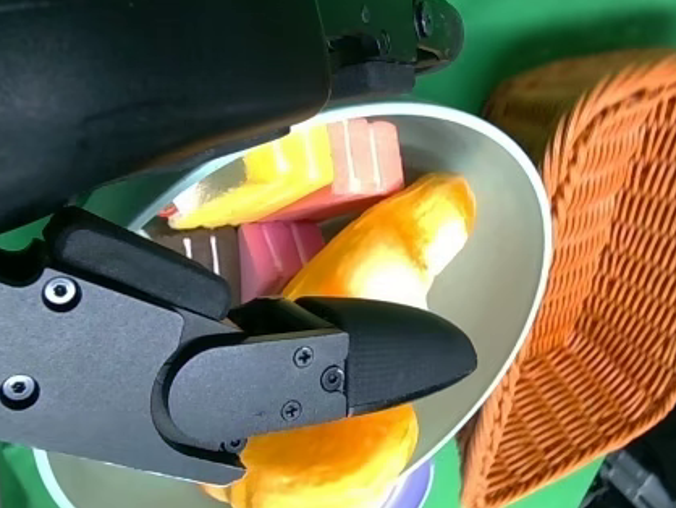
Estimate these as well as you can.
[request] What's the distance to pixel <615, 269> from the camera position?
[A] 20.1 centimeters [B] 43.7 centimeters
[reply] B
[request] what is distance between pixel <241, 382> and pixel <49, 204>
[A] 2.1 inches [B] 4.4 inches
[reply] A
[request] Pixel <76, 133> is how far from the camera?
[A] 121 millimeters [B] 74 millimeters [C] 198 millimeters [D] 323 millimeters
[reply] B
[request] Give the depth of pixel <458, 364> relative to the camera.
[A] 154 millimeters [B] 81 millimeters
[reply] A
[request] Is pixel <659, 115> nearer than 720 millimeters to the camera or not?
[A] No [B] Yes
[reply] B
